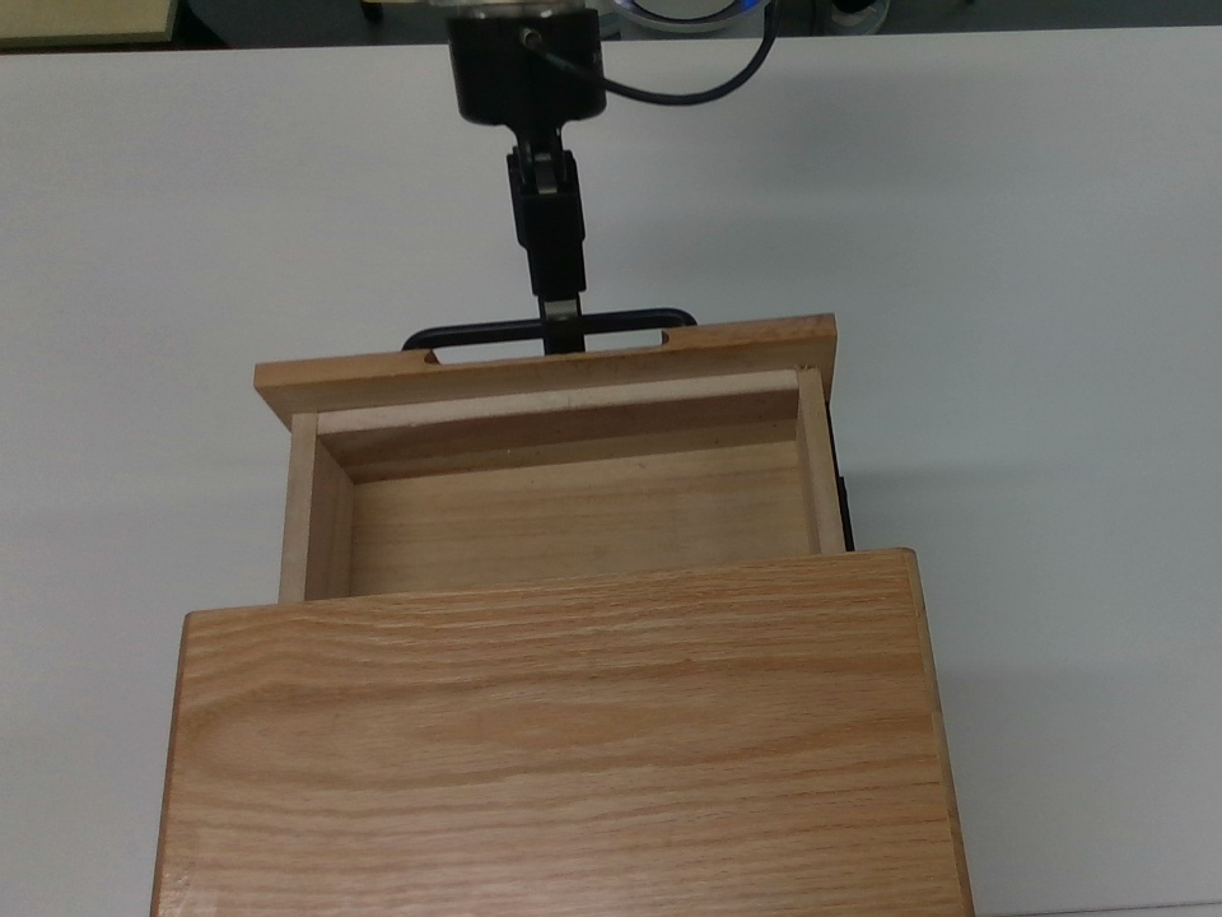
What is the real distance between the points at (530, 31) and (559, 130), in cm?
7.3
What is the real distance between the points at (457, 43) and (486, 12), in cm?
2.3
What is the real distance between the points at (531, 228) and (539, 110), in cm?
5.8
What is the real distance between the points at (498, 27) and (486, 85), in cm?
2.8
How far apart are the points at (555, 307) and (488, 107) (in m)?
0.104
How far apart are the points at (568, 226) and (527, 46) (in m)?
0.086
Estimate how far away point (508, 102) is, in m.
0.548
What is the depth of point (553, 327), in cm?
59.9
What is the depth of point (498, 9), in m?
0.536
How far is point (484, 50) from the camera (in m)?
0.540
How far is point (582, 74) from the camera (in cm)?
55.7
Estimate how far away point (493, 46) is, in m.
0.538
